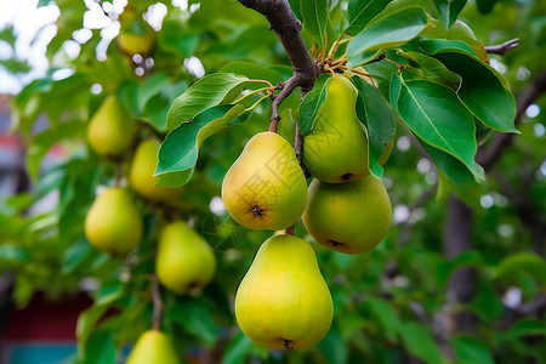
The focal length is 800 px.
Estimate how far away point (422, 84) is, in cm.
58.1
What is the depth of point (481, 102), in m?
0.575
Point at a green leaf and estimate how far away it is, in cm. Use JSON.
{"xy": [437, 118], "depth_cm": 56.3}
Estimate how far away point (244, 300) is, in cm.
56.8
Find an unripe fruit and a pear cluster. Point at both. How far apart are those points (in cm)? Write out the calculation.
Unripe fruit: at (348, 214), depth: about 59.9 cm
Pear cluster: at (322, 211), depth: about 61.2 cm
Difference across the image: about 1.9 cm
Depth difference = 61.2 - 59.9 = 1.3 cm
Total distance = sqrt(difference across the image^2 + depth difference^2) = sqrt(1.9^2 + 1.3^2) = 2.3 cm
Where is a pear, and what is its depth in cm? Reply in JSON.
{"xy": [284, 296], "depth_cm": 55.7}
